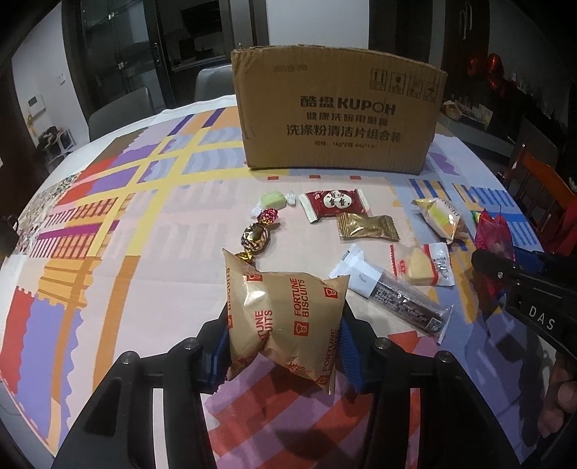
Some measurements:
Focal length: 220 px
Prompt: Along the viewing direction, how far away is the table seen at (108, 253)? Give it in cm. Digits only.
Response: 20.3

Prompt: Which has the larger depth value, the biscuit bag seen at (285, 307) or the box seen at (337, 115)?
Response: box

Prompt: Identify whichever of the spot at (176, 163) and the spot at (352, 365) lies farther from the camera.
Response: spot at (176, 163)

Prompt: From where the camera sits, does the spot at (391, 115) lie nearer than the spot at (223, 148)?
Response: Yes

Prompt: Let me know the depth of the spot at (446, 233). Give it in cm. Digits only.
Response: 17.0

